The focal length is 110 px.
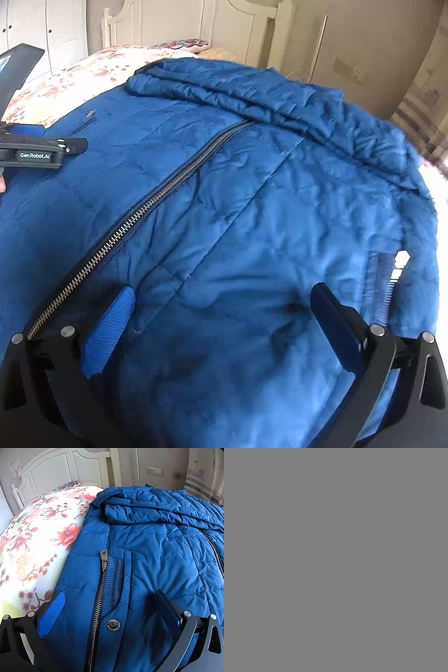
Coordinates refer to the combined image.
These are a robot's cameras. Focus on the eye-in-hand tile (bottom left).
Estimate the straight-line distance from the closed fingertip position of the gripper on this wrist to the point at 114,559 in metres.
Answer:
0.04

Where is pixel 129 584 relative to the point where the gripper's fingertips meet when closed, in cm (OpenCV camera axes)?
(2.3, -1.1, -2.0)

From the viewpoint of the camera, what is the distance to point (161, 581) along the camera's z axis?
0.10 meters

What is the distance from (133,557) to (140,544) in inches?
0.96

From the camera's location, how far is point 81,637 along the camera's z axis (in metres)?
0.08

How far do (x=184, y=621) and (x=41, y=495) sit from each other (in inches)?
22.28

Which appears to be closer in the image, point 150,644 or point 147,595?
point 150,644

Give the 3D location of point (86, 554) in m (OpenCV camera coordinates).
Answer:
(-0.035, -0.008, 0.141)

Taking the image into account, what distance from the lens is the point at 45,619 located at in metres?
0.06

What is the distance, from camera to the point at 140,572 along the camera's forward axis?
117 mm

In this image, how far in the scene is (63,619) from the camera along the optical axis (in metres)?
0.09

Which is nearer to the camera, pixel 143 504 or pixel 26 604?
pixel 26 604

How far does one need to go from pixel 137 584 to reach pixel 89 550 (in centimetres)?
7.9

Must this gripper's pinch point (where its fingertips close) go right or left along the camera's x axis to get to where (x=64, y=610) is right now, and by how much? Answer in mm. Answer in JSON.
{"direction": "left", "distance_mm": 47}

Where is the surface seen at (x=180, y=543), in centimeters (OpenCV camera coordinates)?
(10.0, -2.4, 13.0)

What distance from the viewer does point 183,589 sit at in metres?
0.09

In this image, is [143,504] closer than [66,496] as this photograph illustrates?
Yes

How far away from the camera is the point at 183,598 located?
0.09 metres

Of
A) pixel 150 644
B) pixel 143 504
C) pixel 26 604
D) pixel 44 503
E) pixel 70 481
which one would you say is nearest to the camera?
pixel 150 644

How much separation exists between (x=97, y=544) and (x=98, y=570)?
0.139ft

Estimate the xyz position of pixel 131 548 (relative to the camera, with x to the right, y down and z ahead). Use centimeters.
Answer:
(2.6, -1.6, 14.1)

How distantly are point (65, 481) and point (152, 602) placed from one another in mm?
1251

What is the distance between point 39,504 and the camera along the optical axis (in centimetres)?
25.4

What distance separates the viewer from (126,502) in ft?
0.60

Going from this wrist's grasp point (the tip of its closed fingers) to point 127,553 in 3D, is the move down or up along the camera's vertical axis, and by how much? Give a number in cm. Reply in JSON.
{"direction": "up", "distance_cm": 4.7}

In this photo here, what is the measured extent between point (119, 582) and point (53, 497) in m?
0.37

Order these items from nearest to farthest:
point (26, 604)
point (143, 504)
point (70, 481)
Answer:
point (26, 604) → point (143, 504) → point (70, 481)
